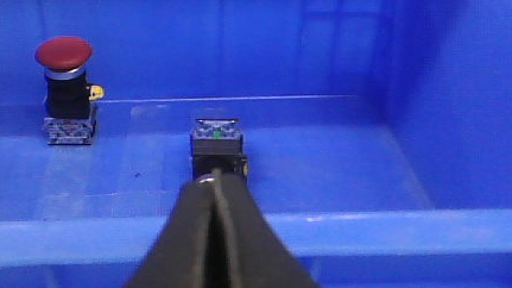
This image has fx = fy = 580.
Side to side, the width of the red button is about 38 millimetres.
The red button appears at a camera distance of 396 millimetres.
